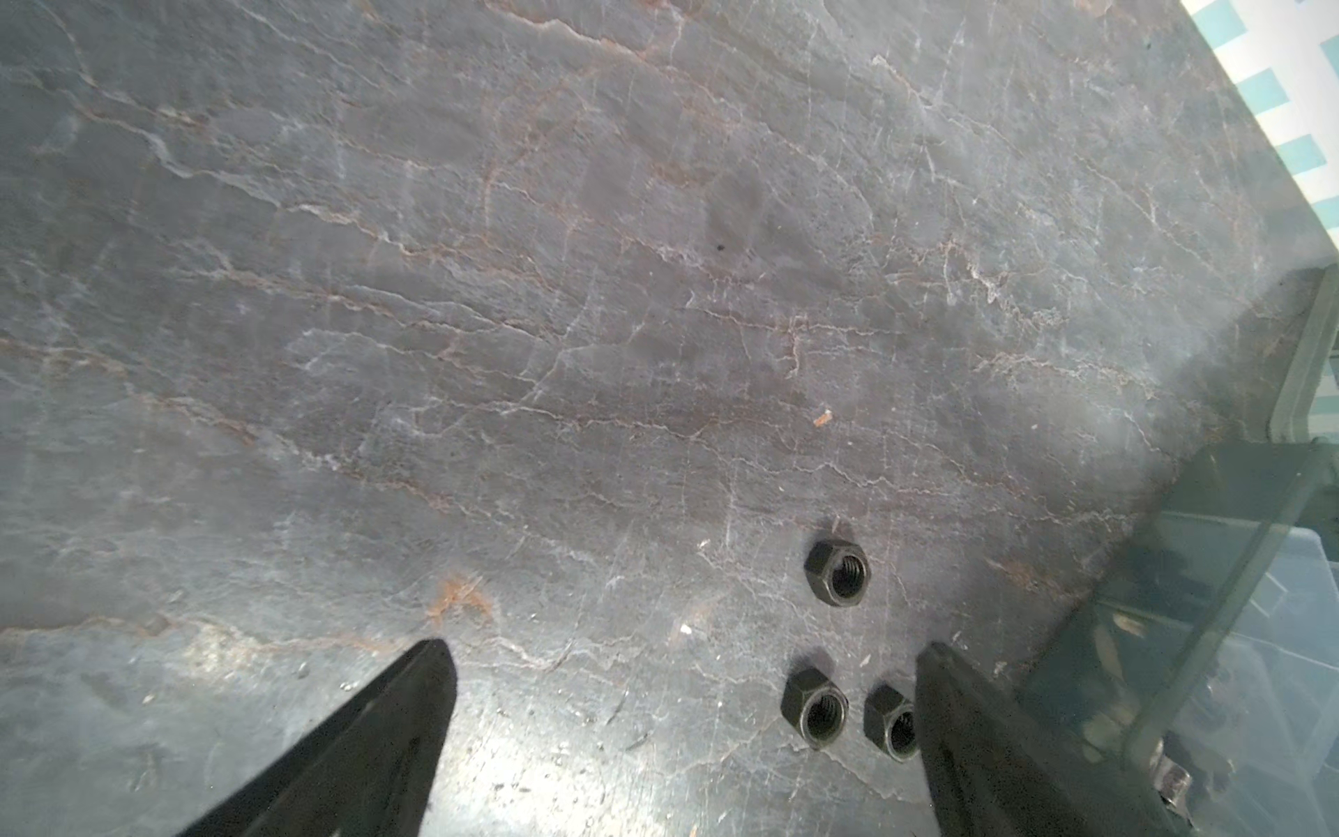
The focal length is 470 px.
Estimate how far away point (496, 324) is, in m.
0.146
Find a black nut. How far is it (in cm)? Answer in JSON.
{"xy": [816, 704], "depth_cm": 17.5}
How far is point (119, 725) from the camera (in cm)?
11.4
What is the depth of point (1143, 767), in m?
0.176
